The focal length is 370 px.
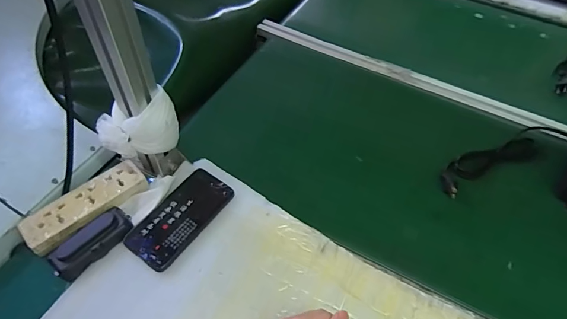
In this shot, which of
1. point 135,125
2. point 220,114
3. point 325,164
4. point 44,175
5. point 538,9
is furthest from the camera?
point 538,9

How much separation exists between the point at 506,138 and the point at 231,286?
0.572m

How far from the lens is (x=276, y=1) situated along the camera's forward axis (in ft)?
3.204

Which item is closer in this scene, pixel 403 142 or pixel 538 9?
pixel 403 142

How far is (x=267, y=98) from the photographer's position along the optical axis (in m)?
0.775

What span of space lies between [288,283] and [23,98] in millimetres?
547

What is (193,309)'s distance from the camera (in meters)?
0.470

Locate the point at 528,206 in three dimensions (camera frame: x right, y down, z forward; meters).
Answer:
(0.408, 0.078, 0.624)

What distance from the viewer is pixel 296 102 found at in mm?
796

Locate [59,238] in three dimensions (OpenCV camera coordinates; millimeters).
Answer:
(-303, 106, 505)

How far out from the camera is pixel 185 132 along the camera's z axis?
2.285 feet

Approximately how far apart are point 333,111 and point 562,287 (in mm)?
491

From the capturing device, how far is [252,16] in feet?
3.058

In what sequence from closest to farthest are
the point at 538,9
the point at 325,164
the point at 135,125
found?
the point at 135,125
the point at 325,164
the point at 538,9

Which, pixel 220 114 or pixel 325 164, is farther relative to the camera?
pixel 325 164

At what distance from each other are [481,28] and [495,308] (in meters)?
0.730

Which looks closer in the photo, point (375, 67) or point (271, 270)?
point (271, 270)

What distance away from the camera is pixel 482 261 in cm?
53.8

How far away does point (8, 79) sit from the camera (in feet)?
2.185

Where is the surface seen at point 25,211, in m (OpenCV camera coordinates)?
(-0.357, 0.072, 0.518)

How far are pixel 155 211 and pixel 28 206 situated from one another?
0.172m

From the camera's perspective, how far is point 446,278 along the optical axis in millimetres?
531

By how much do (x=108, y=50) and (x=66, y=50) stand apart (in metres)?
0.471
